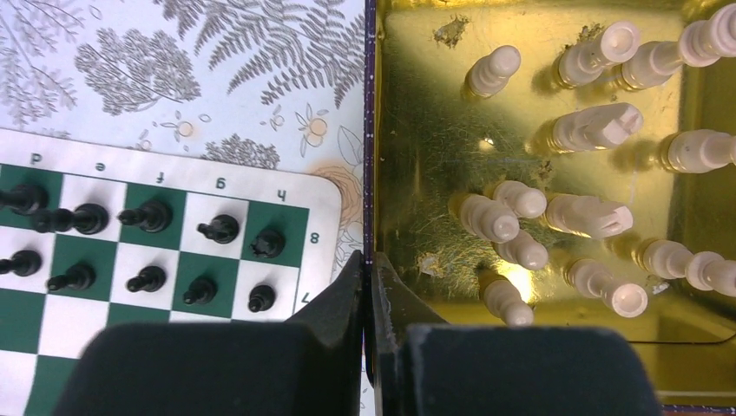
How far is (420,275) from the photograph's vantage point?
0.180 meters

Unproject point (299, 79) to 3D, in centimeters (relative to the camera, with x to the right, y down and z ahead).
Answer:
(-4.5, -8.2, 23.0)

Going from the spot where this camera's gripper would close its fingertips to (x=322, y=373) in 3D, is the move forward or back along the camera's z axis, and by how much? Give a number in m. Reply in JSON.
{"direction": "back", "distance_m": 0.106}

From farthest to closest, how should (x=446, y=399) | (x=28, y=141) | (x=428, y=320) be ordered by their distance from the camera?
1. (x=28, y=141)
2. (x=428, y=320)
3. (x=446, y=399)

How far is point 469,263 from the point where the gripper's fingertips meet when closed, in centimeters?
5.8

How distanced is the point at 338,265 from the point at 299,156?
72mm

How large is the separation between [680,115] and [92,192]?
12.64 inches

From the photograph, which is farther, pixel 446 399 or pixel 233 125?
pixel 233 125

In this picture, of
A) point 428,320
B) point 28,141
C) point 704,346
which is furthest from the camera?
point 28,141

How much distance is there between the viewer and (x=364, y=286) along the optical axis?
10.6cm

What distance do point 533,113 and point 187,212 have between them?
0.658ft

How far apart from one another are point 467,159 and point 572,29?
0.262 feet

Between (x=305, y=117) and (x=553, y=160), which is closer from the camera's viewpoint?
(x=553, y=160)

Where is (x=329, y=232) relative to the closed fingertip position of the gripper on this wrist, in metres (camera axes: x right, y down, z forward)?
(-0.025, -0.006, 0.082)

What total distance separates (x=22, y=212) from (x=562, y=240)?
29.9 centimetres

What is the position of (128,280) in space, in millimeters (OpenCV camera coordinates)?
(-133, 37, 204)

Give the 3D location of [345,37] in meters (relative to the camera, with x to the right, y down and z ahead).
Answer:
(-0.016, -0.108, 0.231)

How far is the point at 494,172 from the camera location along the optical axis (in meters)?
0.179

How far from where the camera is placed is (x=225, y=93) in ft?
0.749

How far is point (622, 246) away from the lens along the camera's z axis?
0.181 meters

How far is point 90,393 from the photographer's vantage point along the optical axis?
30 mm

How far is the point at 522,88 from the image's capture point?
0.583ft

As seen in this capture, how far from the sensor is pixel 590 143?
0.162 m

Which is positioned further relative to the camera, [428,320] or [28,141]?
[28,141]

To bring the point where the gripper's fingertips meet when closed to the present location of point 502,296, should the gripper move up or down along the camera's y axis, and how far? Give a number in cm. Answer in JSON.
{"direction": "down", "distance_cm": 2.0}

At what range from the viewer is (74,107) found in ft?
0.735

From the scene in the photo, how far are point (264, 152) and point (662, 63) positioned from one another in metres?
0.206
